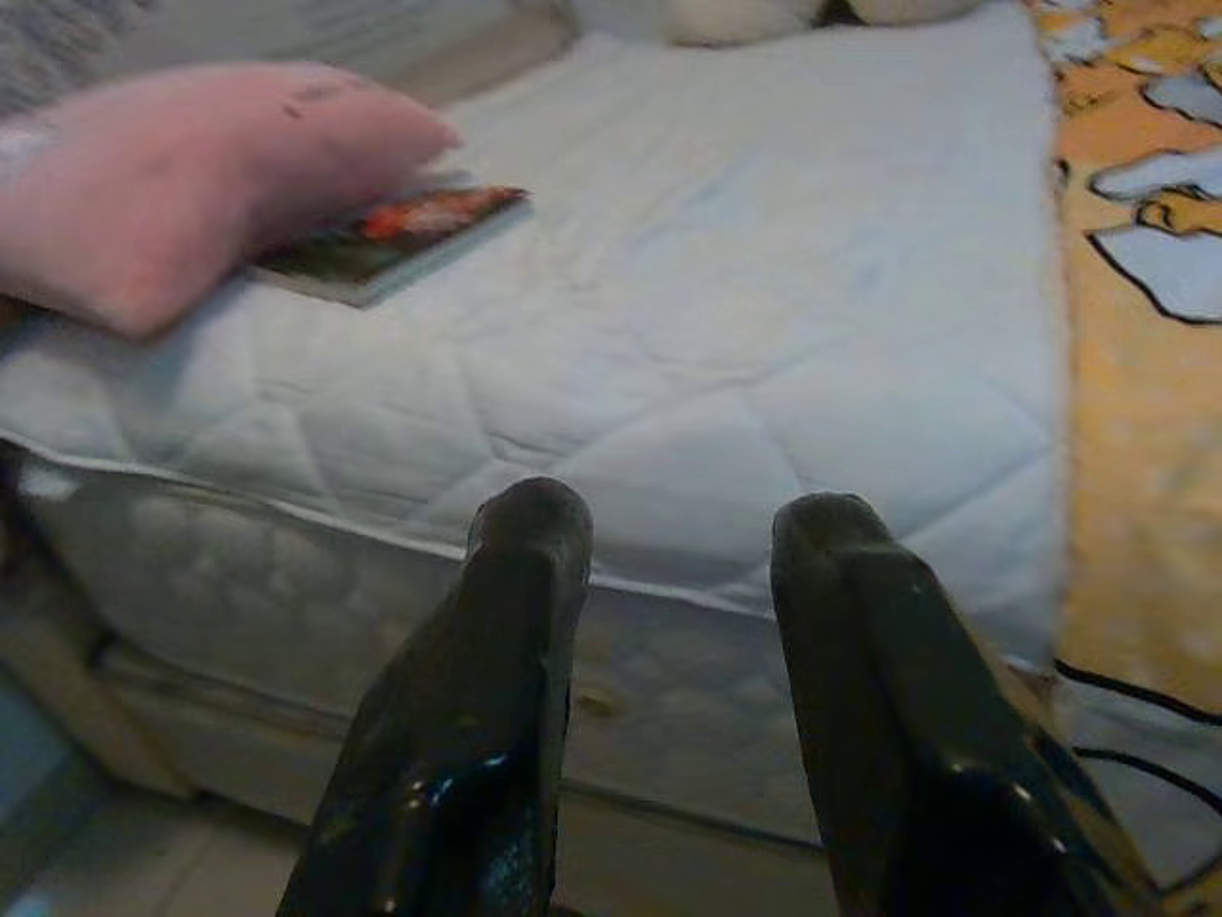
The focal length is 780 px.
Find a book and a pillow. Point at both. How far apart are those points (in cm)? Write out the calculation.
Book: pixel (375, 253), depth ≈ 63.9 cm
Pillow: pixel (149, 182), depth ≈ 57.8 cm
Difference across the image ≈ 15.4 cm
Depth difference = 63.9 − 57.8 = 6.1 cm
Straight-line distance = √(difference across the image² + depth difference²) = √(15.4² + 6.1²) = 16.6 cm
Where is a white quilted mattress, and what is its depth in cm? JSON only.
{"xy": [774, 287], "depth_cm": 51.3}
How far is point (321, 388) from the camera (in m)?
0.535
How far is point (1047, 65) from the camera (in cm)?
82.0
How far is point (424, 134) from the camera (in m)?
0.751
